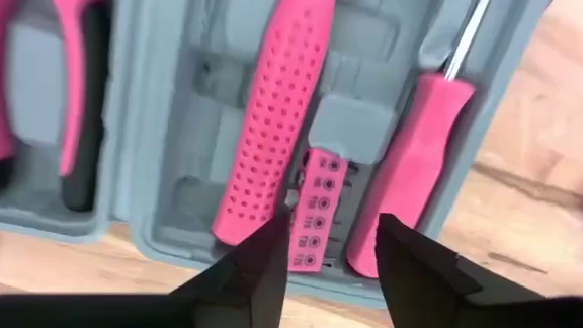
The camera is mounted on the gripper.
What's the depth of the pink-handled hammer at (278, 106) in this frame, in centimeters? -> 11.7 centimeters
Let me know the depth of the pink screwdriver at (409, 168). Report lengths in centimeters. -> 12.5 centimeters
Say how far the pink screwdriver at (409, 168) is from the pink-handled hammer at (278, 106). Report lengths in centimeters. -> 5.5 centimeters
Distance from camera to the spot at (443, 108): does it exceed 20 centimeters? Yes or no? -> no
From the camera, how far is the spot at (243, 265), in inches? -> 2.7 inches
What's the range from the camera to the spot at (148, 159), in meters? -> 0.121 meters
